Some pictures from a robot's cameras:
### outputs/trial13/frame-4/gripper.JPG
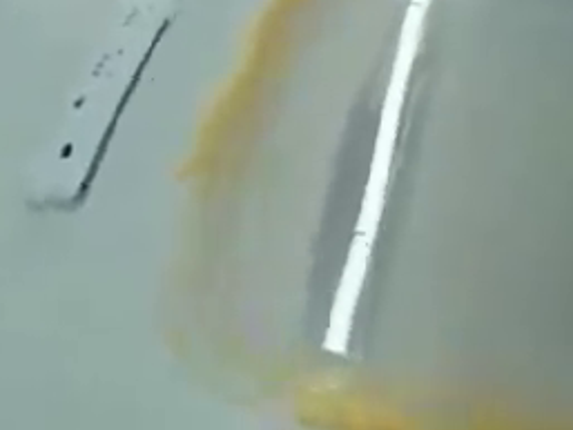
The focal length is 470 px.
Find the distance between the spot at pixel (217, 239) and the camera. ~8.1 in.
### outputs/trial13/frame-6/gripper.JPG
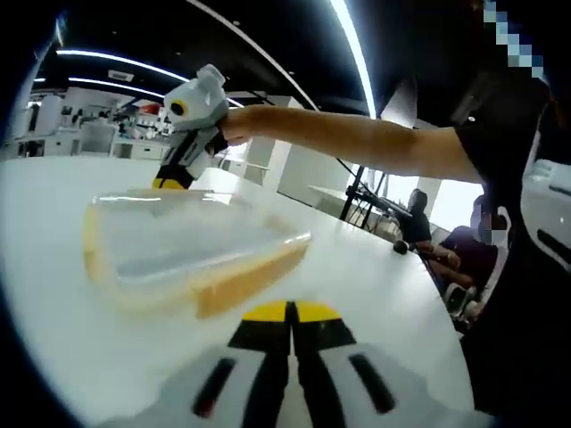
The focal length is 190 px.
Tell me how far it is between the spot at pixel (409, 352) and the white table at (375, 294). ~5.0 in.
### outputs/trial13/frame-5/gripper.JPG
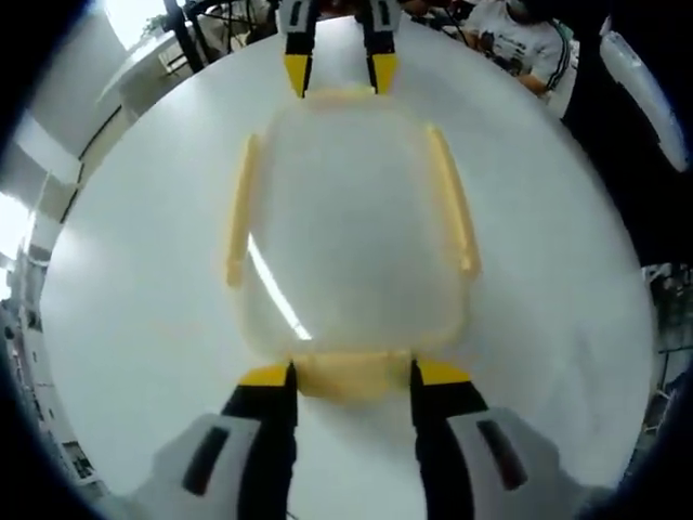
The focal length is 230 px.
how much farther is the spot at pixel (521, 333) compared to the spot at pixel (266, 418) ~2.7 in.
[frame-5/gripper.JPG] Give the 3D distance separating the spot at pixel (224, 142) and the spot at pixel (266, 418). ~8.7 in.
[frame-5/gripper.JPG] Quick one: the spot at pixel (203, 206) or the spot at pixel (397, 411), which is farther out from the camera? The spot at pixel (203, 206).
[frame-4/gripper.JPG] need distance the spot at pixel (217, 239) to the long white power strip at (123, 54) ~6.3 in.
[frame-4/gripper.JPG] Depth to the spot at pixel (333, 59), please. ~8.8 in.
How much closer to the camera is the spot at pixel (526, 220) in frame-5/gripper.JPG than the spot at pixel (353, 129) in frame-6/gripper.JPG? 3.9 in.
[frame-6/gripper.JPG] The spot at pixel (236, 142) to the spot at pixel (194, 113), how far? ~3.8 in.
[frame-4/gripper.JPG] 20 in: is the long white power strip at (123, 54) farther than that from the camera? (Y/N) N.
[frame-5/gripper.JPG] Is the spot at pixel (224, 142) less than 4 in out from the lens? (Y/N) N.
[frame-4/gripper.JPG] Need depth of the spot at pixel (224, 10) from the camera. ~10.6 in.
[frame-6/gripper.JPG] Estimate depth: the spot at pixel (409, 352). ~5.4 in.
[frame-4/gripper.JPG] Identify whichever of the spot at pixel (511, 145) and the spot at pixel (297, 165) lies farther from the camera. The spot at pixel (297, 165).
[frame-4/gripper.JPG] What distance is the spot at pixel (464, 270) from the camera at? ~6.5 in.
